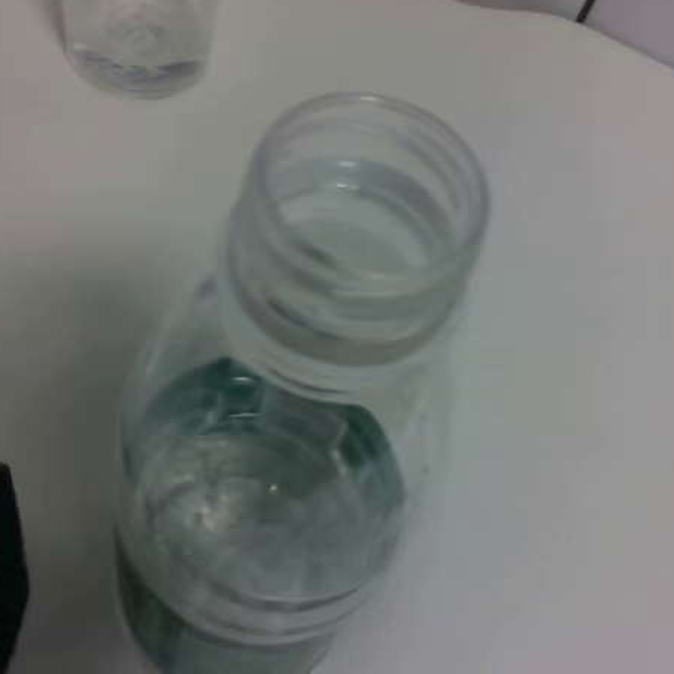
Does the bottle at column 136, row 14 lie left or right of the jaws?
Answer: left
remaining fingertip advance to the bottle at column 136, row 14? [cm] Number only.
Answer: 23.3
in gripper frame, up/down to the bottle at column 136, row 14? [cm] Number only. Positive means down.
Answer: -5.3
